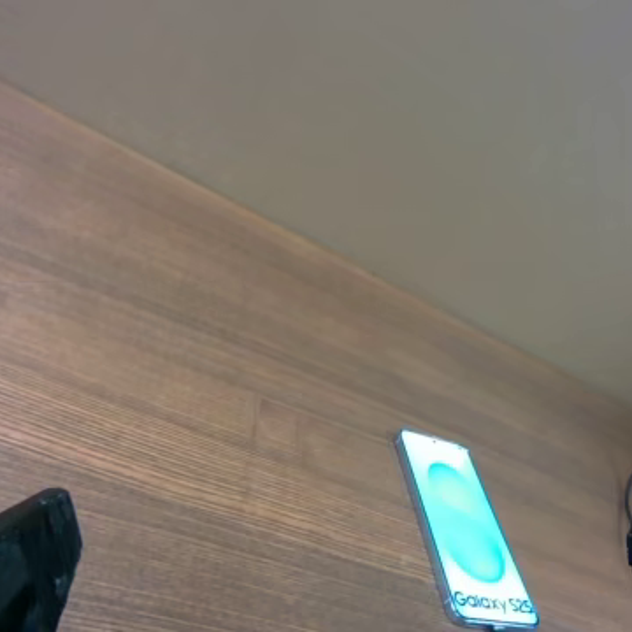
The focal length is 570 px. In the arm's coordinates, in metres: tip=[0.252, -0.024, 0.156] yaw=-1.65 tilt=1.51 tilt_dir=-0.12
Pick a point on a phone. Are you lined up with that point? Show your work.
Phone: pixel (485, 596)
Where the gripper would land, going straight down: below the image
Offset right in the image ≈ 0.193 m
Offset up in the image ≈ 0.147 m
Image right, in the arm's axes = (cos(yaw), sin(yaw)) = (cos(-1.65), sin(-1.65)) = (-0.079, -0.997)
Image up, in the arm's axes = (-sin(yaw), cos(yaw)) = (0.997, -0.079)
Move = offset right · image right + offset up · image up = 0.193 · (-0.079, -0.997) + 0.147 · (0.997, -0.079) = (0.131, -0.204) m
New position = tip + move = (0.252, -0.024) + (0.131, -0.204) = (0.383, -0.228) m
Length of the move = √(0.131² + (-0.204)²) = 0.242 m
Lined up (within 0.02 m)? 0.242 ≥ 0.02, so no
